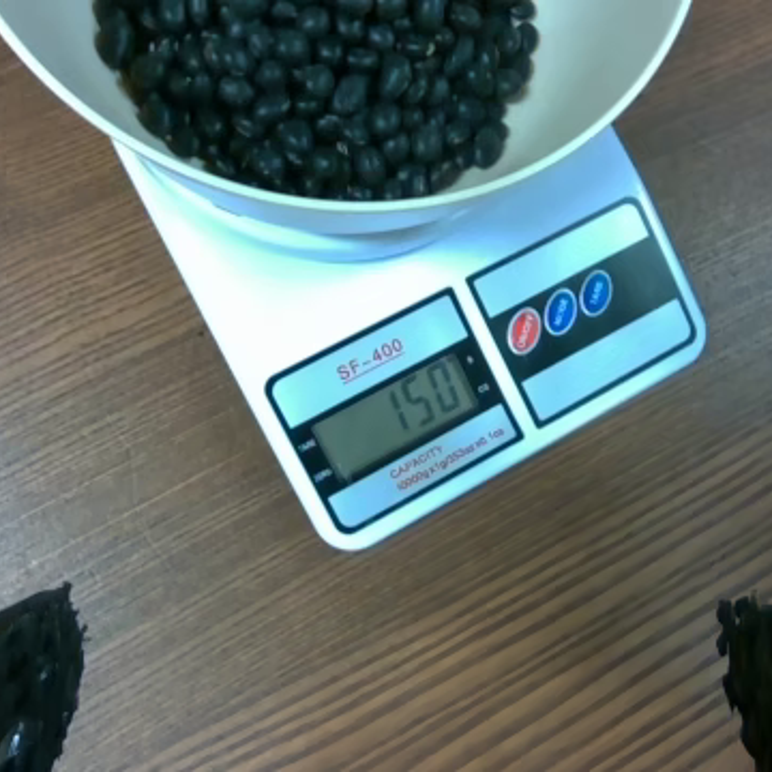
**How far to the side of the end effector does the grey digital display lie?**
right: 0.2 centimeters

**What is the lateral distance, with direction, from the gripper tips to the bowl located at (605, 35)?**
right: 5.0 centimeters

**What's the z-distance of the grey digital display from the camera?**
22.5 centimeters

